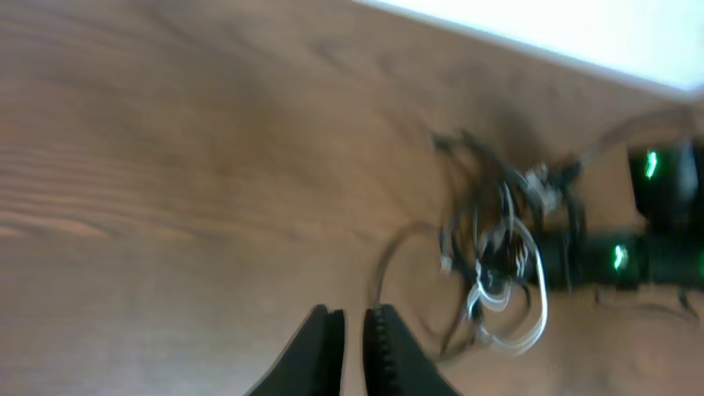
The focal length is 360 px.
| range to the spot at pixel (509,112) | 582 mm |
| range to the spot at pixel (685,130) | 799 mm |
| range to the spot at pixel (248,153) | 396 mm |
| range to the spot at pixel (61,29) | 354 mm |
| range to the spot at pixel (453,58) | 561 mm |
| range to the spot at pixel (606,293) | 561 mm |
| sensor-to-spot at pixel (444,197) distance | 486 mm |
